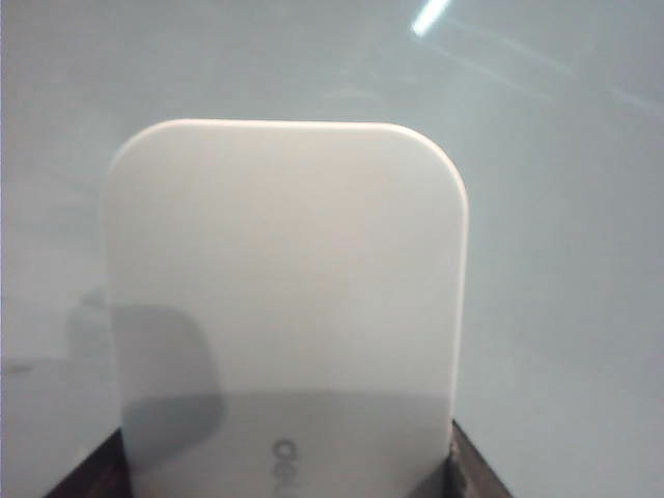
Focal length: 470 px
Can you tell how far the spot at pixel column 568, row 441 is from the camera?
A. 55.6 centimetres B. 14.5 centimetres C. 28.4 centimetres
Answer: C.
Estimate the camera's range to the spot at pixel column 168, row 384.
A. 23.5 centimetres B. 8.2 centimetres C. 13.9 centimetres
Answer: B.
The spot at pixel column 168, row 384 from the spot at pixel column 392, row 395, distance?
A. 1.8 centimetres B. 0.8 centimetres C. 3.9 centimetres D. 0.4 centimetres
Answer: C.
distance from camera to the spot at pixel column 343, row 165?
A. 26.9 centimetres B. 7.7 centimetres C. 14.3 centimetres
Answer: B.
